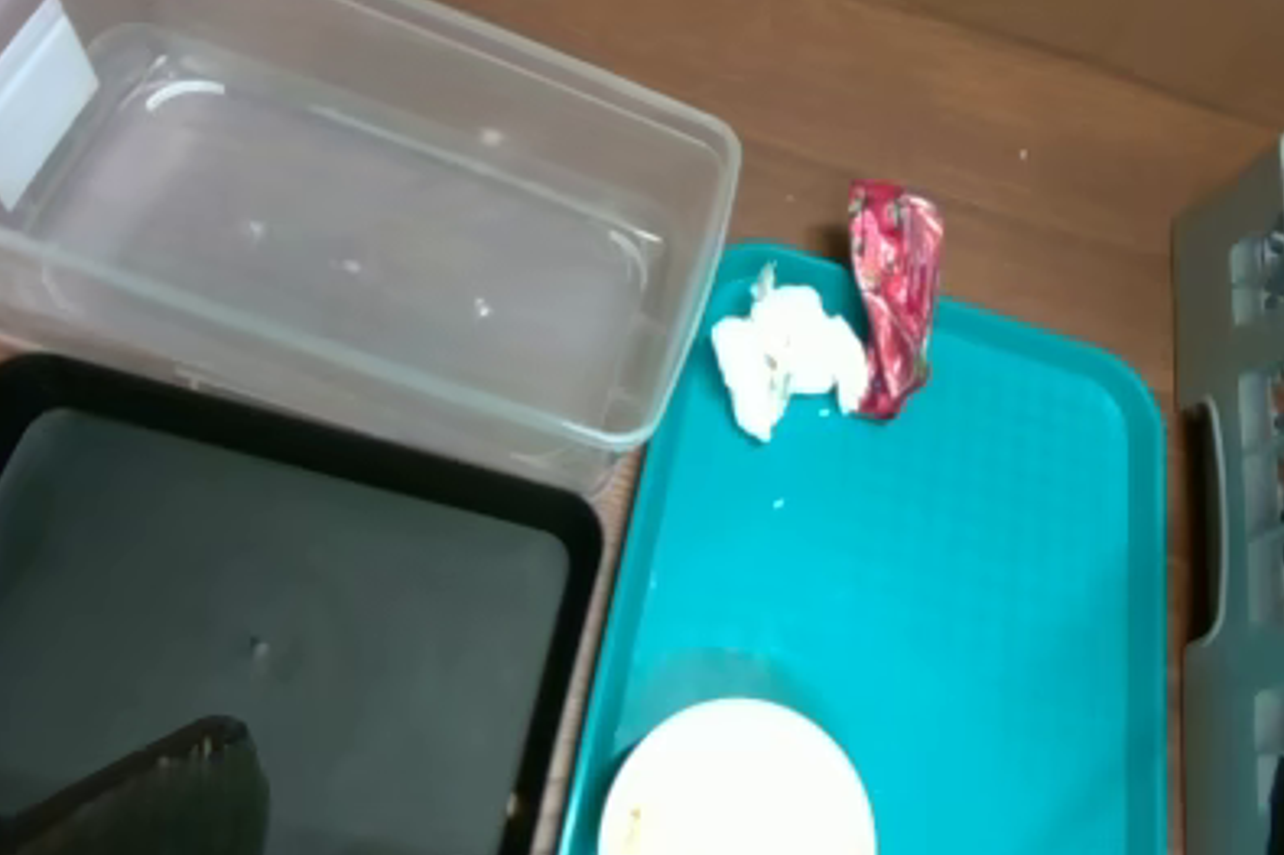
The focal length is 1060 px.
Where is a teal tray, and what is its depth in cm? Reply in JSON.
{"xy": [895, 577], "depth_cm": 56.4}
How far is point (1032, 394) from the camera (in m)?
0.641
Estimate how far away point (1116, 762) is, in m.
0.564
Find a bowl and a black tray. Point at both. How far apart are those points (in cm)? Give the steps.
Bowl: pixel (739, 804), depth ≈ 48.1 cm
Black tray: pixel (167, 557), depth ≈ 45.9 cm
Gap across the image ≈ 27.5 cm
Depth gap = 48.1 - 45.9 = 2.2 cm
Distance = √(gap across the image² + depth gap²) = √(27.5² + 2.2²) = 27.6 cm
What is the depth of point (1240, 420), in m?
0.621
